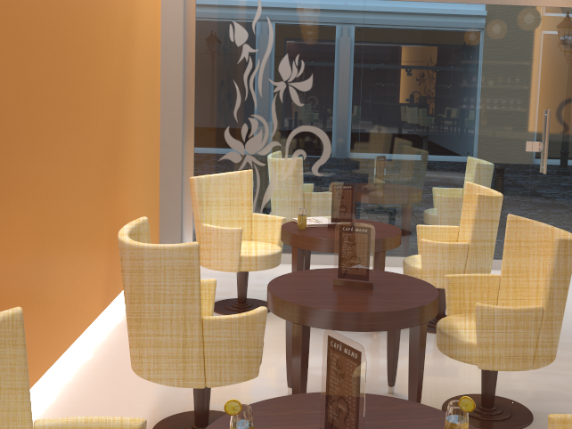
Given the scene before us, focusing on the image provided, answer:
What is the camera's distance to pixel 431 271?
535 centimetres

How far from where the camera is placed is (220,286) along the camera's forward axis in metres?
6.70

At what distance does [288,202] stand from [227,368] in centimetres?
401

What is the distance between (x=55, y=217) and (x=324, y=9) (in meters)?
3.69

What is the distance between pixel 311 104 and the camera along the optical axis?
7323 millimetres

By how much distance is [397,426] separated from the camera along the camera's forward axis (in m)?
2.39

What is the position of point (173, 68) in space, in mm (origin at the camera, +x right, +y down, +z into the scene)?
(-1022, -1326, 7231)

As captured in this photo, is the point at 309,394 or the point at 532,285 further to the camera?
the point at 532,285

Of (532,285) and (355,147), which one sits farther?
(355,147)

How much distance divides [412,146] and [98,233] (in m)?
3.24

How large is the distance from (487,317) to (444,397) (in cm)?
82

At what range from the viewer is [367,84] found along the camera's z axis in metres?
7.28

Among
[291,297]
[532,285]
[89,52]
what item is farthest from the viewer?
[89,52]

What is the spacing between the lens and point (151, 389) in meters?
4.45

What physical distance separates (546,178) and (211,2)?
354 cm

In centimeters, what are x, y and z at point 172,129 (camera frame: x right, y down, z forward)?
(-104, -78, 732)

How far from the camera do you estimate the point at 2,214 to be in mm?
3696

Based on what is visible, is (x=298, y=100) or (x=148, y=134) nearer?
(x=148, y=134)

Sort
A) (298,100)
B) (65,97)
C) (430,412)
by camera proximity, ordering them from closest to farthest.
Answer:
1. (430,412)
2. (65,97)
3. (298,100)

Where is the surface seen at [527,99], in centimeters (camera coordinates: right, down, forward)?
(226, -108, 724)

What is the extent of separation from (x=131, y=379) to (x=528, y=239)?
2.37 meters

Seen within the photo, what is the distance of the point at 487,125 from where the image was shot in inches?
287

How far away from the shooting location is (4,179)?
12.1ft
